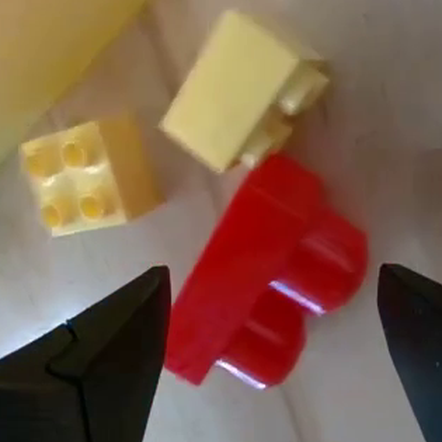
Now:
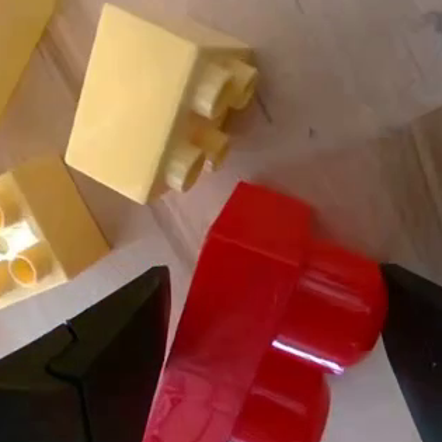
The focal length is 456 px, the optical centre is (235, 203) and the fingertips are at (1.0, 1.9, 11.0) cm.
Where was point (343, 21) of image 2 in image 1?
[408, 55]
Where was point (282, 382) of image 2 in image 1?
[272, 316]
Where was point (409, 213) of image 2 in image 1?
[424, 221]
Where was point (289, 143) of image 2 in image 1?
[338, 145]
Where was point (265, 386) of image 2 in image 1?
[258, 320]
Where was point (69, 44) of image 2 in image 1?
[163, 18]
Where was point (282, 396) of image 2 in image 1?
[269, 330]
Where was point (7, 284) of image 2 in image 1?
[71, 216]
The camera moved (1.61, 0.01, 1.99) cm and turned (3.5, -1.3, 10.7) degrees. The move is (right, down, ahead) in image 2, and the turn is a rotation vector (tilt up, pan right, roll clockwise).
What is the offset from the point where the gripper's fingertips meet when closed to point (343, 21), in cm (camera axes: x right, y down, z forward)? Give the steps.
Match in image 1: (408, 55)
Lens distortion: small
With the camera's turn undone = (408, 55) rotated by (-3.5, 1.3, -10.7) degrees = (389, 54)
Parallax in x = 389 - 343 = 46 px
Pixels from centre = 389 - 235 = 154 px
Depth = (focal length * move right - pixels from centre * move ahead) / parallax = (456 * 1.61 - 154 * 1.99) / 46 = (734.16 - 306.46) / 46 = 427.7 / 46 = 9.3 cm
Right of the camera = (x - centre x) * depth / focal length = (343 - 235) * 9.3 / 456 = 2.2 cm
Down from the camera = (y - centre y) * depth / focal length = (21 - 203) * 9.3 / 456 = -3.7 cm
Offset = (right, down, depth) - fingertips = (2.2, -3.7, 9.3) - (1.0, 1.9, 11.0) = (1.2, -5.6, -1.7) cm
Would the fingertips close on that exact spot? no
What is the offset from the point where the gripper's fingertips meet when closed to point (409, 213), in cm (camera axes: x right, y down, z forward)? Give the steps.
Match in image 1: (424, 221)
Lens distortion: small
With the camera's turn undone = (424, 221) rotated by (-3.5, 1.3, -10.7) degrees = (439, 212)
Parallax in x = 439 - 409 = 30 px
Pixels from centre = 439 - 235 = 204 px
Depth = (focal length * move right - pixels from centre * move ahead) / parallax = (456 * 1.61 - 204 * 1.99) / 30 = (734.16 - 405.96) / 30 = 328.2 / 30 = 10.9 cm
Right of the camera = (x - centre x) * depth / focal length = (409 - 235) * 10.9 / 456 = 4.2 cm
Down from the camera = (y - centre y) * depth / focal length = (213 - 203) * 10.9 / 456 = 0.2 cm
Offset = (right, down, depth) - fingertips = (4.2, 0.2, 10.9) - (1.0, 1.9, 11.0) = (3.2, -1.7, -0.1) cm
Would the fingertips close on that exact spot? maybe
